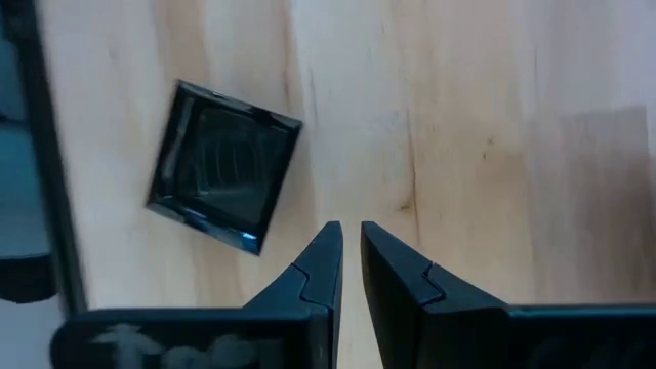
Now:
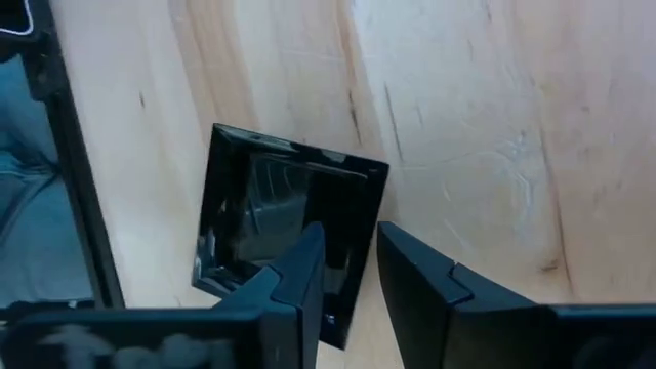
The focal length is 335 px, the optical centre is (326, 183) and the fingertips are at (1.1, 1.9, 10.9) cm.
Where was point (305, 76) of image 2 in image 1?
[253, 53]
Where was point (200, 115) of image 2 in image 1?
[165, 71]
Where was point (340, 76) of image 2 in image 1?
[278, 59]
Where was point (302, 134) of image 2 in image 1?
[245, 94]
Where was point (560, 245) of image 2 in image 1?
[412, 191]
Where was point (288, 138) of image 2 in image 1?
[237, 98]
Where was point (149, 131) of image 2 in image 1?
[117, 80]
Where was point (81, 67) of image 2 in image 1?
[57, 18]
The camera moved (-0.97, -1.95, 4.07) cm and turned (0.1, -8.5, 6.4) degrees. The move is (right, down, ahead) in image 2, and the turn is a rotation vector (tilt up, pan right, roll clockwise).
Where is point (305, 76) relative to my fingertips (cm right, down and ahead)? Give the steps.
Same point in image 1: (253, 53)
Lens distortion: small, but there's too little parallax to triangulate reliably
Estimated depth ≈ 11.7 cm
Right of the camera = (x − centre x) × depth / focal length = (305 − 326) × 11.7 / 335 = -0.7 cm
Down from the camera = (y − centre y) × depth / focal length = (76 − 183) × 11.7 / 335 = -3.7 cm
Offset = (right, down, depth) − fingertips = (-0.7, -3.7, 11.7) − (1.1, 1.9, 10.9) = (-1.8, -5.6, 0.8) cm
If I closed now, would that point be between the fingertips? no
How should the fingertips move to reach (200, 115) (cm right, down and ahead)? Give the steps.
Same point in image 1: (165, 71)
Lens distortion: small
Without the rotation = (165, 71) rotated by (-0.1, 8.5, -6.4) degrees = (212, 93)
Disparity in y = 93 − 115 = -22 px
Pixels from centre = 93 − 183 = -90 px
Depth = (focal length × move down − pixels from centre × move ahead) / disparity = (335 × (-1.95) − (-90) × 4.07) / (-22) = (-653.25 − (-366.3)) / (-22) = -286.95 / (-22) = 13.0 cm
Right of the camera = (x − centre x) × depth / focal length = (200 − 326) × 13.0 / 335 = -4.9 cm
Down from the camera = (y − centre y) × depth / focal length = (115 − 183) × 13.0 / 335 = -2.6 cm
Offset = (right, down, depth) − fingertips = (-4.9, -2.6, 13.0) − (1.1, 1.9, 10.9) = (-6.0, -4.5, 2.1) cm
If I closed now, would that point be between the fingertips? no
